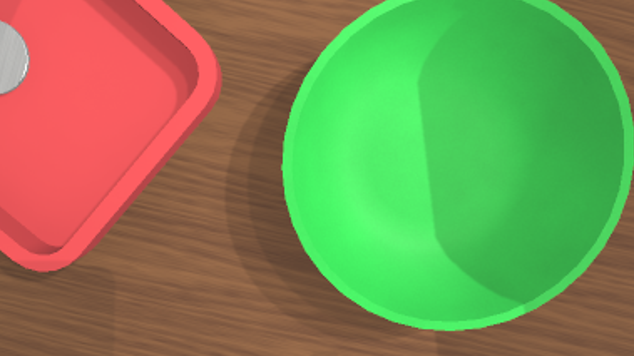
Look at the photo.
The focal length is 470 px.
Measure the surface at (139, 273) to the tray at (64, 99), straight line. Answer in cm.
roughly 6.9 centimeters
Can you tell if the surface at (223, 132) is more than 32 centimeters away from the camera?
No
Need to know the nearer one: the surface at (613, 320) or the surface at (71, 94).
It's the surface at (71, 94).
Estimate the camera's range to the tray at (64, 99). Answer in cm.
I'd estimate 15.9 centimeters.
